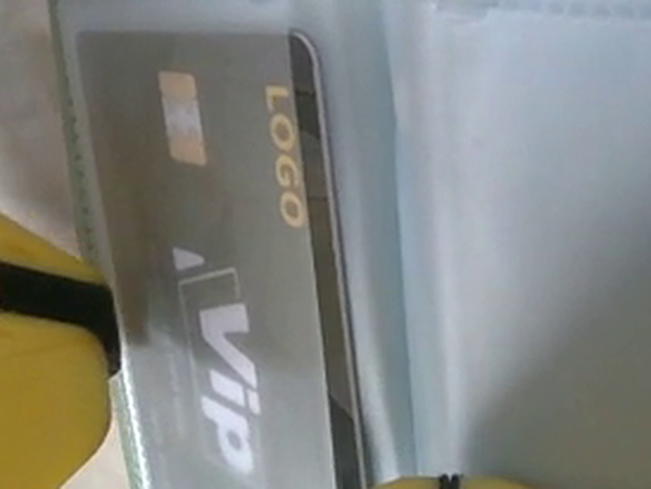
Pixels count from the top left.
The z-distance from the camera to the card at x=222, y=307 is 4.9 inches.
The z-distance from the camera to pixel x=509, y=105 is 3.1 inches.
The z-distance from the camera to pixel x=348, y=5 is 3.7 inches.
The z-distance from the camera to pixel x=381, y=350 is 4.0 inches.
The z-distance from the camera to pixel x=155, y=395 is 5.8 inches.
The z-distance from the camera to pixel x=595, y=43 is 2.8 inches.
